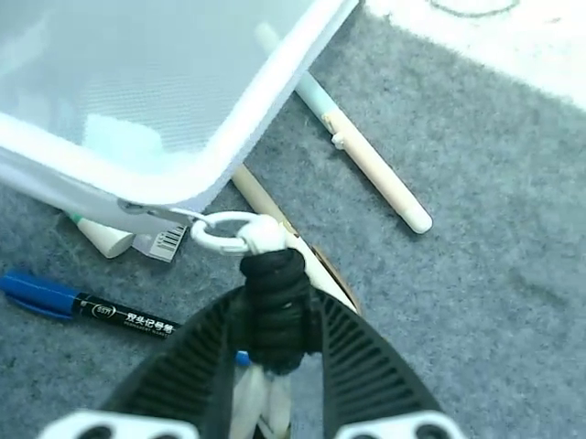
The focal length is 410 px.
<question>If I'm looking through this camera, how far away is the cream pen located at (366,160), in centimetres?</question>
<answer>21.6 centimetres.</answer>
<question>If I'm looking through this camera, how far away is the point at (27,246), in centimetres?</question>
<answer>21.8 centimetres.</answer>
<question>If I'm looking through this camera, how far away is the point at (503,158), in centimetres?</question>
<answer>22.7 centimetres.</answer>
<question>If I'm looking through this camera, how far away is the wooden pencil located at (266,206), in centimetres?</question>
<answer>21.5 centimetres.</answer>
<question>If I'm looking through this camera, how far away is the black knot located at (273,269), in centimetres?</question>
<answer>10.9 centimetres.</answer>
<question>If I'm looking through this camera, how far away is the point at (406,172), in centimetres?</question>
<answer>22.6 centimetres.</answer>
